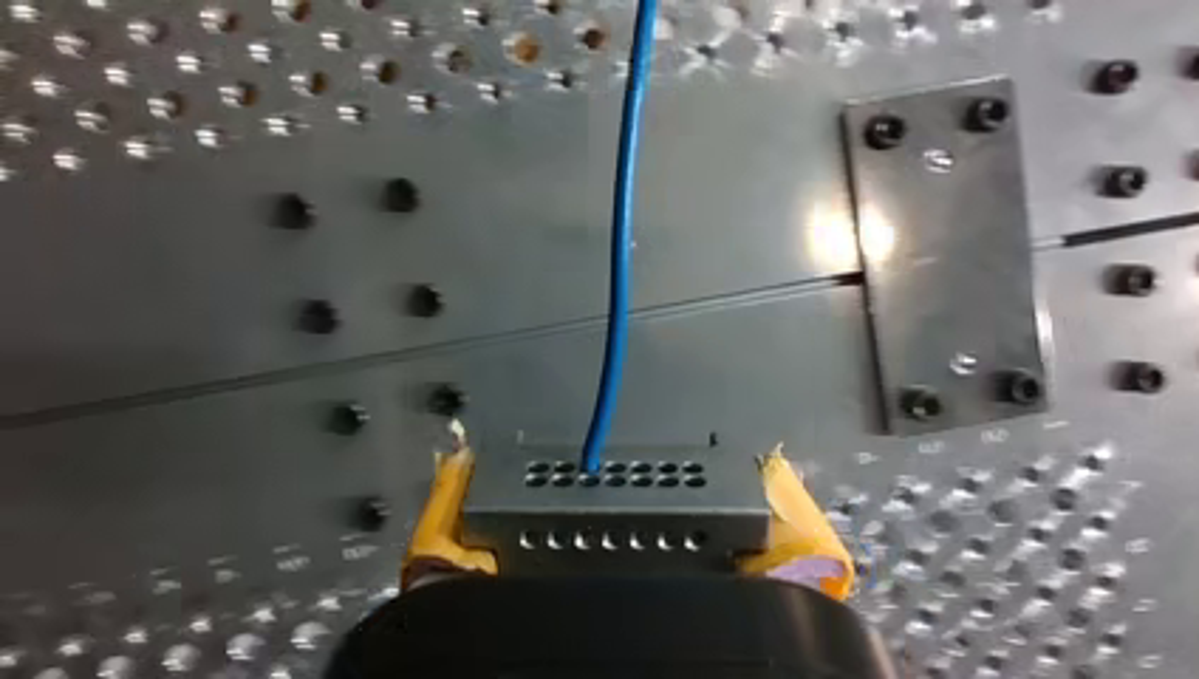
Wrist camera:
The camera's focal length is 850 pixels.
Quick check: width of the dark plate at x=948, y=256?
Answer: 5.1 centimetres
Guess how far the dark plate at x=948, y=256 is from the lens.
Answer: 25.2 centimetres
